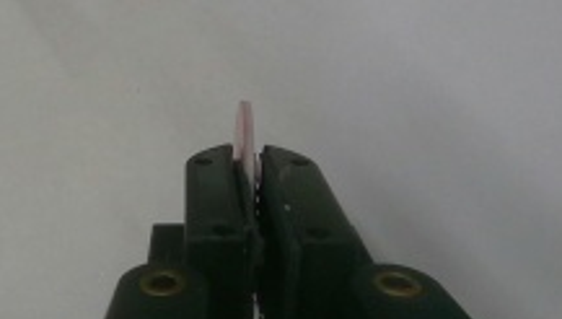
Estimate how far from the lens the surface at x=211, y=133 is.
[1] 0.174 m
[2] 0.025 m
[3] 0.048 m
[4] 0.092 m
1
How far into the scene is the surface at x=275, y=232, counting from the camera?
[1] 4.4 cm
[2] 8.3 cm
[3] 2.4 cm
2
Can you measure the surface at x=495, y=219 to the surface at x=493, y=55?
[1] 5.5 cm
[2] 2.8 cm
1
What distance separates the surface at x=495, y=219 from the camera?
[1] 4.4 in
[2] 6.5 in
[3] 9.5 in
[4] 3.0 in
2
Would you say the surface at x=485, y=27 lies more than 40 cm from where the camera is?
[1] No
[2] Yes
1
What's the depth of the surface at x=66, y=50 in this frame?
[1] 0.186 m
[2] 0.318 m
1
